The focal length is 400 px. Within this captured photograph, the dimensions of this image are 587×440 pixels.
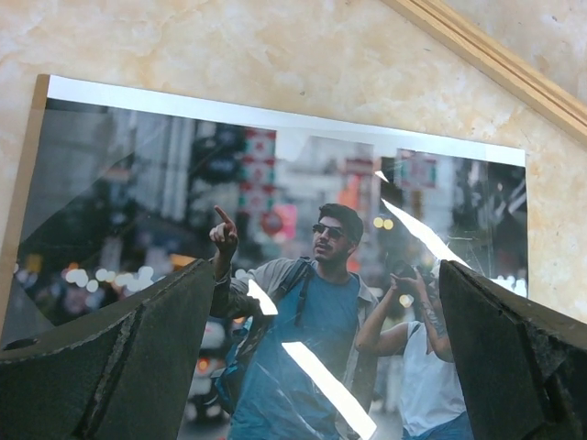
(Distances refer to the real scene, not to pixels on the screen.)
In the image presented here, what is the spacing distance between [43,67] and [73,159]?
76mm

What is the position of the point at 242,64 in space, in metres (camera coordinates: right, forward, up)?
(-0.041, 0.330, 0.128)

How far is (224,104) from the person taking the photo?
0.32 metres

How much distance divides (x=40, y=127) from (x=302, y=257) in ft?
0.69

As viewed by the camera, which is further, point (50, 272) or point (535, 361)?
point (50, 272)

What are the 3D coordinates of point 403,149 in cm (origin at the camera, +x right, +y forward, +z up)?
(9.5, 33.5, 6.0)

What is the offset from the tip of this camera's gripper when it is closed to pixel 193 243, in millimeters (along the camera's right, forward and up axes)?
(-85, 150, 2)

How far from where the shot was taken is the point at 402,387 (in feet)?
0.99

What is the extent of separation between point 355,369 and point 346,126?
195 mm

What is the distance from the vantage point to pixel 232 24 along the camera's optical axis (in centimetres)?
33.4

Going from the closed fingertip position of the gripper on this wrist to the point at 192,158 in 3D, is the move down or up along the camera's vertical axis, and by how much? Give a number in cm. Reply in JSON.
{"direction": "up", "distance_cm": 6.6}

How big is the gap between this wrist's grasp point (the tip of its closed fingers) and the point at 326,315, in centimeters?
16.5

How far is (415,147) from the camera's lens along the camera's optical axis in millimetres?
338

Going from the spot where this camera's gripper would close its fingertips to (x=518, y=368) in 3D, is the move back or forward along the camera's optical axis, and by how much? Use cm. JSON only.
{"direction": "back", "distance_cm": 6.5}

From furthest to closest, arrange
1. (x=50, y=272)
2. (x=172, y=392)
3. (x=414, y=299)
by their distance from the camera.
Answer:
(x=414, y=299), (x=50, y=272), (x=172, y=392)

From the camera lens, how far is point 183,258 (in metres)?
0.30

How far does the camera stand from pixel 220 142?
12.31 inches

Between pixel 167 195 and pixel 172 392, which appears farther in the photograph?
pixel 167 195

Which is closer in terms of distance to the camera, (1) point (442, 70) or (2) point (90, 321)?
(2) point (90, 321)

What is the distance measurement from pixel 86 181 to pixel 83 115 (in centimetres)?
5.0

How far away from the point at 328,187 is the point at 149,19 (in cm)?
19.6

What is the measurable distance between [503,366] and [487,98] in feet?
1.10

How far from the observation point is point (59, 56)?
31.0cm

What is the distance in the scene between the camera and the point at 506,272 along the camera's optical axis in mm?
330

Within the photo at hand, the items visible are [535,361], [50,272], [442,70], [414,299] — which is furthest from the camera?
[442,70]

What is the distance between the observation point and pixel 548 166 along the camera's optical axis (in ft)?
1.18

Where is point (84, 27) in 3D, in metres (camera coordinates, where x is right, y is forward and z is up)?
(-0.160, 0.316, 0.148)
